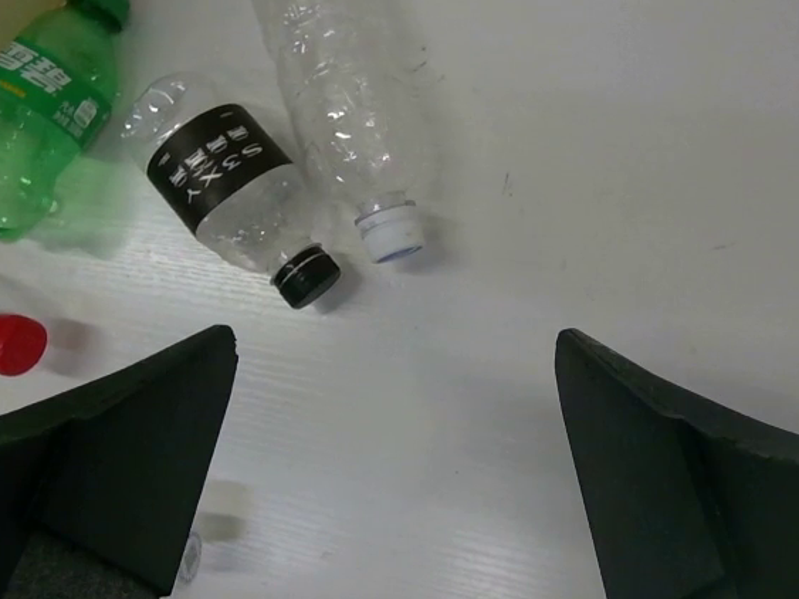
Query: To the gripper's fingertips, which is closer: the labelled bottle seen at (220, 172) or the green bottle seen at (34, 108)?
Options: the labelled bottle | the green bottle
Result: the labelled bottle
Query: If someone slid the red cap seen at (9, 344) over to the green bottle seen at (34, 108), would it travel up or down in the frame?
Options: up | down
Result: up
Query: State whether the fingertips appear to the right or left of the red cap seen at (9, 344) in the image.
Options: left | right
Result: right
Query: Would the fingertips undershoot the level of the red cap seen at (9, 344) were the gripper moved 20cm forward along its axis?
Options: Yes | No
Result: No
